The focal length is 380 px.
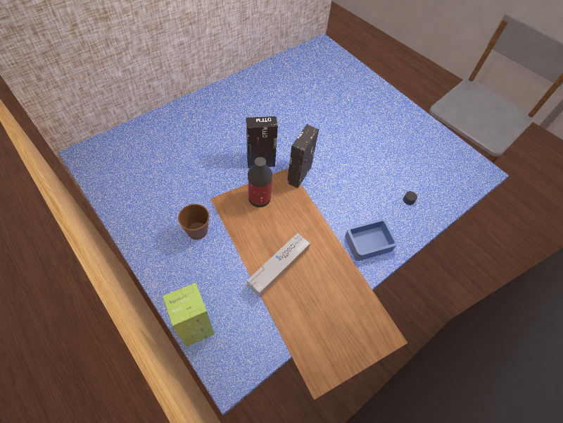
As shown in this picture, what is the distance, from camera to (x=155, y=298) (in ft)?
3.12

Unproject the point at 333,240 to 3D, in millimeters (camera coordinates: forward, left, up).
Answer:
(1068, -148, -81)

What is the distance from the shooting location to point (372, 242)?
1069 mm

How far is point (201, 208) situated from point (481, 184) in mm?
878

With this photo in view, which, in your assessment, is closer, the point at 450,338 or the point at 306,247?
the point at 306,247

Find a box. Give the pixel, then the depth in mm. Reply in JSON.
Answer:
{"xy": [277, 265], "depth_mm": 978}

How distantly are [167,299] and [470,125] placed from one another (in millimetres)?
1865

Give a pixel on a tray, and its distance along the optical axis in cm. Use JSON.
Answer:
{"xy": [370, 239], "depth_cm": 107.3}

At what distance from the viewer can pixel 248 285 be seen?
3.162ft

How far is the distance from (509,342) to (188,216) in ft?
2.65

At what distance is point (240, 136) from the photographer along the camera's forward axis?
49.26 inches

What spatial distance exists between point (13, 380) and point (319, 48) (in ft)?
6.33

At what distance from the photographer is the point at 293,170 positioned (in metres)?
1.10

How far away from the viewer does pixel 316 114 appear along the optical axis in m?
1.33

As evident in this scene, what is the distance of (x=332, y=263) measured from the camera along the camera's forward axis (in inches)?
40.54

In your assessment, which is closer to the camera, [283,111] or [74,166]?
[74,166]

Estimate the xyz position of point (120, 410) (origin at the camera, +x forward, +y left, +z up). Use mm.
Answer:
(1621, 690, -853)

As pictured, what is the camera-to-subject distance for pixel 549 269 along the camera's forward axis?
1089mm

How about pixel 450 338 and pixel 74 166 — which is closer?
pixel 74 166
